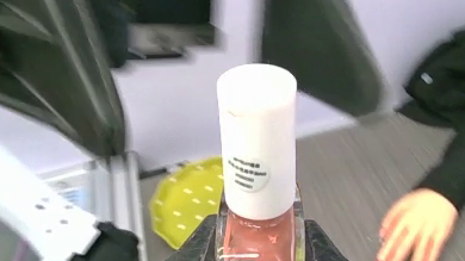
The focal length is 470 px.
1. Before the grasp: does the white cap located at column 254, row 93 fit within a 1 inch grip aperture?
yes
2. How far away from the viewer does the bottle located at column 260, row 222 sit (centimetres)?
approx. 10.5 centimetres
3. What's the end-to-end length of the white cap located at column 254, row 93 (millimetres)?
approx. 34 millimetres
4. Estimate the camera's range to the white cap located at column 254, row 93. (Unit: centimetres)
approx. 9.0 centimetres
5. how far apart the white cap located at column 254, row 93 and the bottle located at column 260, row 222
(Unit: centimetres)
approx. 3.0 centimetres
